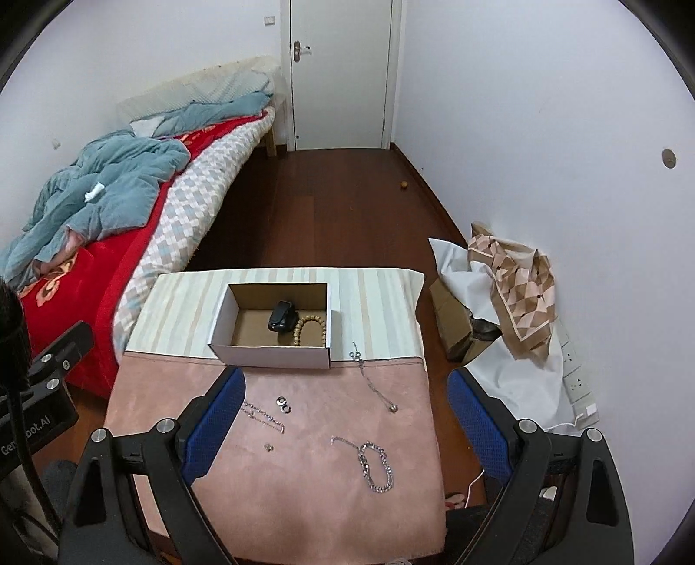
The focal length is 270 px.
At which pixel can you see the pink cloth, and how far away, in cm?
(304, 500), 27.7 cm

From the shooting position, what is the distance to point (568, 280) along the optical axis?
1.911ft

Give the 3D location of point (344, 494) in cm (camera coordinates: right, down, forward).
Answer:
(-0.1, 26.5, 28.6)

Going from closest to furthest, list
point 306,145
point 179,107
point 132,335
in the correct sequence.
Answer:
point 132,335, point 179,107, point 306,145

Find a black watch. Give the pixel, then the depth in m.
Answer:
[281, 316], 0.405 m

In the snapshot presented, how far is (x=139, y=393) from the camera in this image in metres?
0.348

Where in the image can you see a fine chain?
(263, 415)

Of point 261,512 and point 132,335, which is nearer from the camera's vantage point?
point 261,512

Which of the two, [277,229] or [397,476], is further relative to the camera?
[277,229]

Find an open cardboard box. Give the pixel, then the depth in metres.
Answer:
[269, 350], 0.358 metres

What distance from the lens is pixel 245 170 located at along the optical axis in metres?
1.887

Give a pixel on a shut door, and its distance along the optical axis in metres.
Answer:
(341,74), 1.618 metres

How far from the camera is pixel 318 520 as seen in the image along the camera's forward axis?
259mm

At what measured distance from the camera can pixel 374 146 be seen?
2197mm

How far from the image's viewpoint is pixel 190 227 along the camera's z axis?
651mm

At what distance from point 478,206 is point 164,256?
47.55 inches

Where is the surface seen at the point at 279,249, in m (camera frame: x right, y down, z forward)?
(-0.321, -0.221, 1.259)

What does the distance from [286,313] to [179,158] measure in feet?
2.770

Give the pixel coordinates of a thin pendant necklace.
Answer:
[374,385]

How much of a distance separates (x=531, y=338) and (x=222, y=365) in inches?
30.03

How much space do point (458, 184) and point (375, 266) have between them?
62.3 centimetres

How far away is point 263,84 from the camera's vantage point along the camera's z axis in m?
1.488

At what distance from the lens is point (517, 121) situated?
655 millimetres
